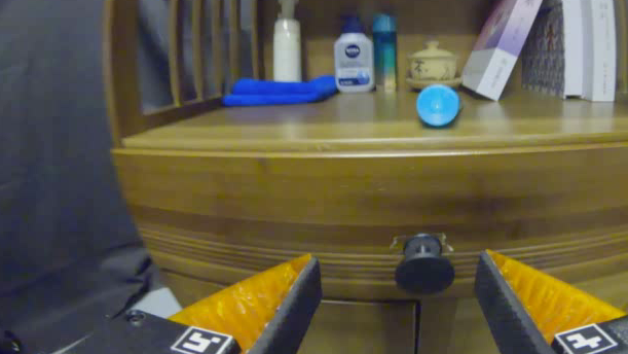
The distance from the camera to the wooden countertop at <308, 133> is 24.6 cm.
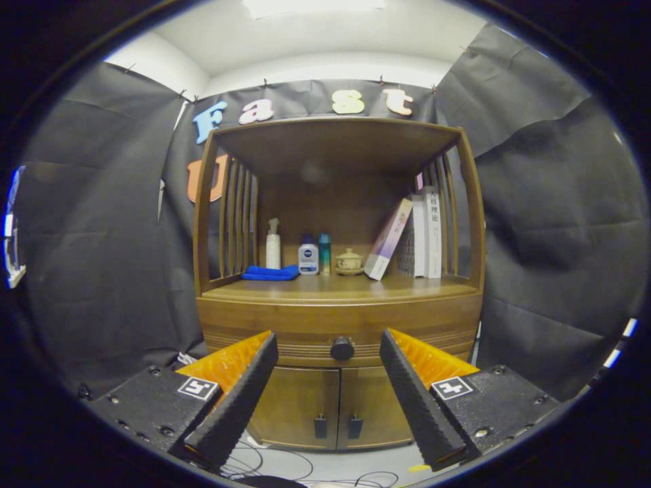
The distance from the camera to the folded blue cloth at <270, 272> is 53.4 cm.
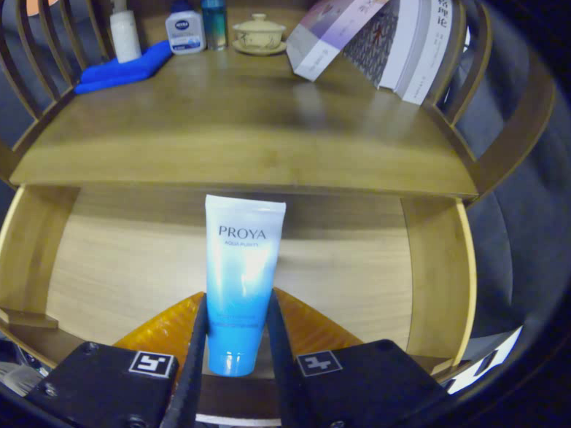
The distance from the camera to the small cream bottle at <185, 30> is 22.8 cm.
